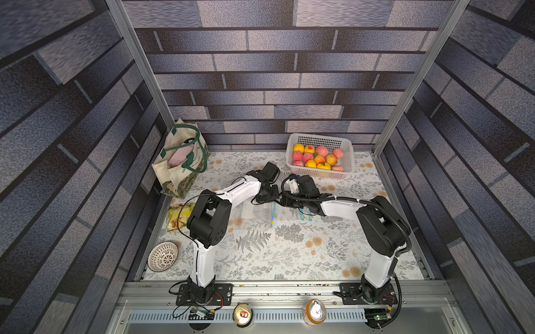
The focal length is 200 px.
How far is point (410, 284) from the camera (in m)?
0.796
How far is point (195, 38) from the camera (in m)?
0.806
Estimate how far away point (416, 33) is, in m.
0.795
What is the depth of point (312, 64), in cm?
89.7
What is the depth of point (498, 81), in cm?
59.2
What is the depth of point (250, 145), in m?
1.248
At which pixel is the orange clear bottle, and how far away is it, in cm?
(315, 311), 62.5 cm
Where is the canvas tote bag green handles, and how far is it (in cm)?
(184, 157), 92.2 cm
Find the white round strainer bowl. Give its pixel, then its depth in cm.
(163, 255), 83.1 cm
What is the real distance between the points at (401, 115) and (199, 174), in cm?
111.5
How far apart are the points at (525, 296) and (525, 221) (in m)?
0.202
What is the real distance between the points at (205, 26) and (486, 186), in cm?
111.1
